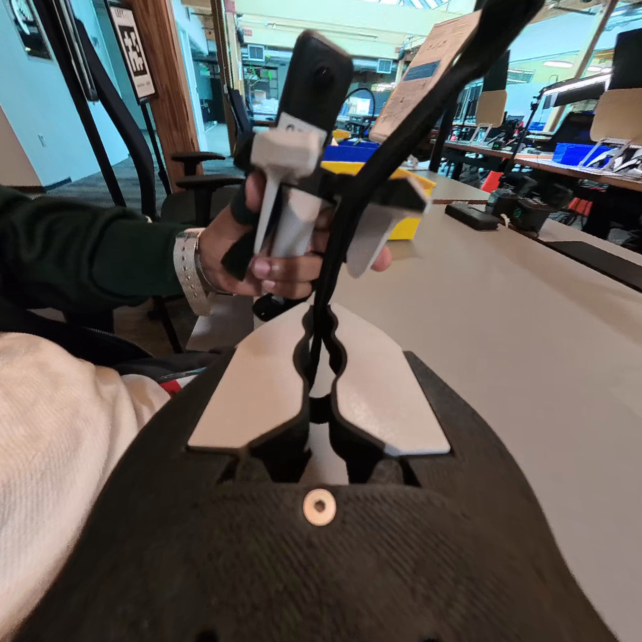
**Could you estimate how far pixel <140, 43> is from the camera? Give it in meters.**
1.186 m

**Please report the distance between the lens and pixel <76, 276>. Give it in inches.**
10.6 in

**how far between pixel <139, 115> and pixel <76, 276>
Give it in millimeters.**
6483 mm

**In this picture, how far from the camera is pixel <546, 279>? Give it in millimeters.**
433 mm

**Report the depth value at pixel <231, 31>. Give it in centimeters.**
482.5 cm

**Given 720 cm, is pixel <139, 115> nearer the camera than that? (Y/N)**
Y

